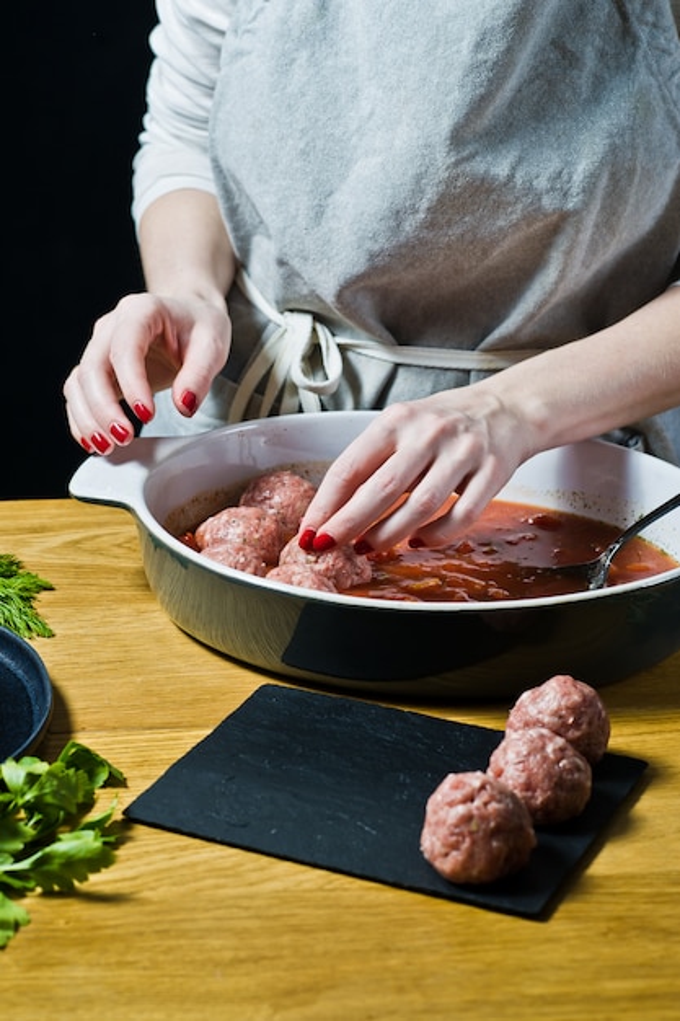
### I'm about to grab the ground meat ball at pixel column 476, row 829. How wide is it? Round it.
Something like 0.05 m.

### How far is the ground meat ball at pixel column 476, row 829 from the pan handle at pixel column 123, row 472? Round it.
0.34 m

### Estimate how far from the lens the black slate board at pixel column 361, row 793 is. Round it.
The camera is 0.93 m from the black slate board at pixel column 361, row 793.

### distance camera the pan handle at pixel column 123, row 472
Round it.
It's about 1.12 m away.

